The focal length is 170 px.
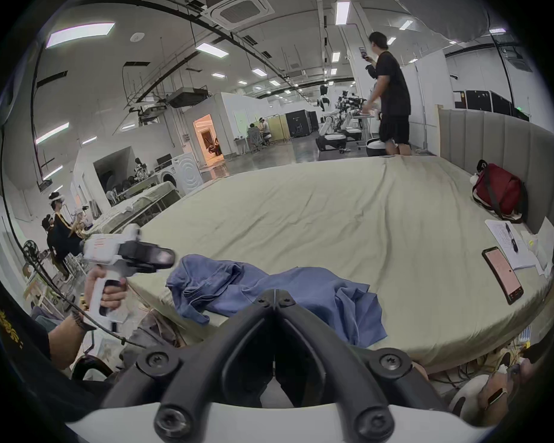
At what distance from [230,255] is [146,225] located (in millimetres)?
887

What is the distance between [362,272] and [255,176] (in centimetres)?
98.6

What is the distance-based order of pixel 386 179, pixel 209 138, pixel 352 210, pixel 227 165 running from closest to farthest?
pixel 352 210 < pixel 386 179 < pixel 227 165 < pixel 209 138

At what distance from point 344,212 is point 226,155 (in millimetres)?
7725

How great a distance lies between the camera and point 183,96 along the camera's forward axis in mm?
4749

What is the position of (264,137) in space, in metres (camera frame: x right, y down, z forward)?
(-0.537, -3.699, 6.871)

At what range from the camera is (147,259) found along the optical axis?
0.25 metres

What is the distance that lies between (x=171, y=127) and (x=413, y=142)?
8965 millimetres

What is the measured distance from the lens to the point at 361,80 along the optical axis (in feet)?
12.30

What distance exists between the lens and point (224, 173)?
4.56 metres

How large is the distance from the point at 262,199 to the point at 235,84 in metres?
9.34

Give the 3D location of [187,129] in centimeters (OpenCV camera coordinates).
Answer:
(-433.7, -446.1, 670.0)

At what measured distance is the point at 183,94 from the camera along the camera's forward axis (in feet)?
15.27

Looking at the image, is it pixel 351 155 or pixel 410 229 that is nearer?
pixel 410 229

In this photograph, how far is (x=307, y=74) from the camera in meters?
6.20

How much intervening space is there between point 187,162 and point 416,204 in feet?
10.46

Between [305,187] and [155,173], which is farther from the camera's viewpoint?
[155,173]

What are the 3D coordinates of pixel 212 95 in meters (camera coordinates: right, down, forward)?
(-2.780, -5.432, 5.679)

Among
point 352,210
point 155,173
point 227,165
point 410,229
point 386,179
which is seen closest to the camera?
point 410,229

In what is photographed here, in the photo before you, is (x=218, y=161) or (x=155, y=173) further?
(x=218, y=161)

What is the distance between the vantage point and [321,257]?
36.6cm

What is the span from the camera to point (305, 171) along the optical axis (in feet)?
3.23

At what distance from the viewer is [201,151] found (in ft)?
23.27
